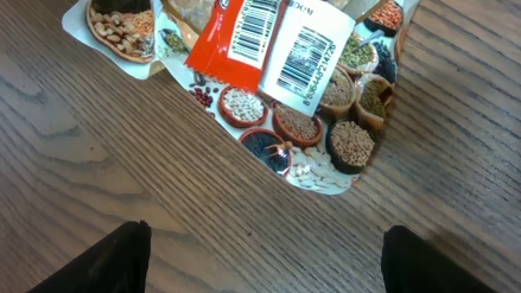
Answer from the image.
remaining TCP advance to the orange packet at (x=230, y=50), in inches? 2.7 in.
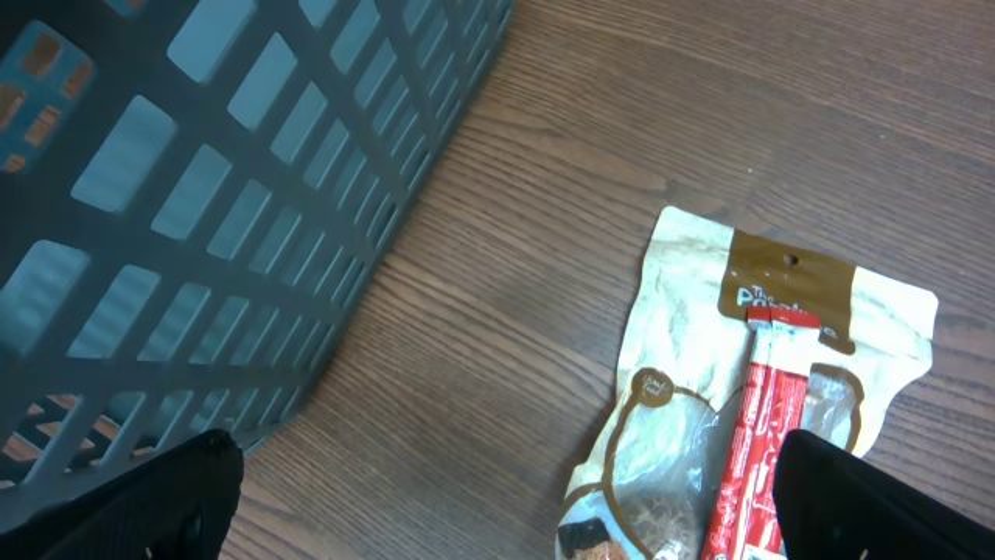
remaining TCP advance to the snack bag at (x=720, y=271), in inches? 7.6 in.
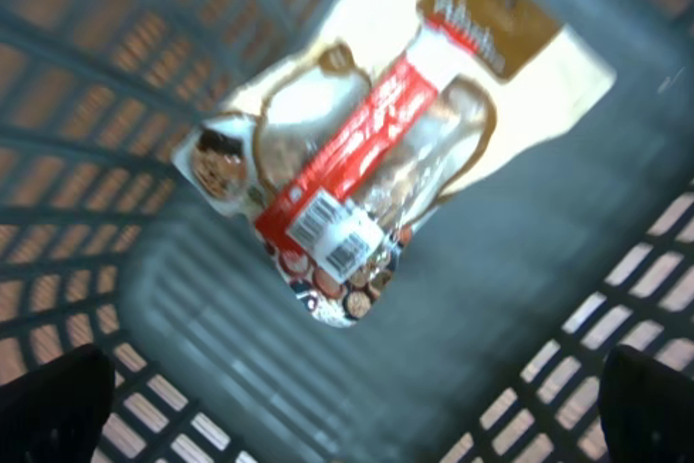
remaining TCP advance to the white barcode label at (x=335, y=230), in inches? 6.1 in.
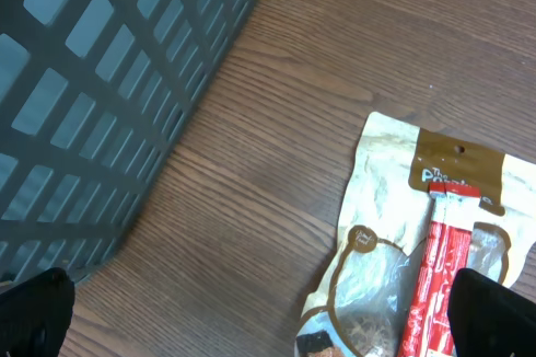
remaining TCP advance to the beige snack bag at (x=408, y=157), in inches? 7.7 in.
